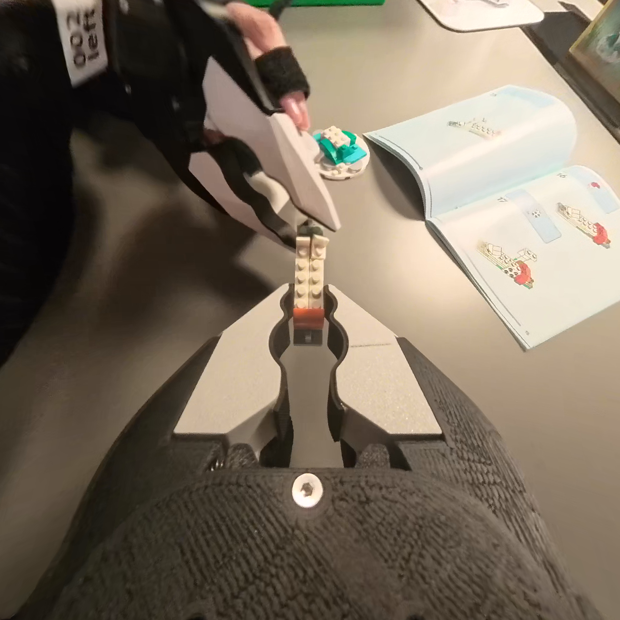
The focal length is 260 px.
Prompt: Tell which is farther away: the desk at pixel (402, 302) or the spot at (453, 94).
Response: spot at (453, 94)

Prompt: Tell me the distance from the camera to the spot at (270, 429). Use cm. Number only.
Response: 7.2

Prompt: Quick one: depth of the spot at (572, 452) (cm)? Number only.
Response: 16.2

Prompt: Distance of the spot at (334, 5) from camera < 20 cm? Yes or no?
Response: no

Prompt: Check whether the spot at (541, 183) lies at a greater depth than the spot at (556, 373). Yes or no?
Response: yes

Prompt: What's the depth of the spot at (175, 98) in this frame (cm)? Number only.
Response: 14.6

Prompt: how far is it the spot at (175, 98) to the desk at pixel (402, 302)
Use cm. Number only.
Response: 19.1

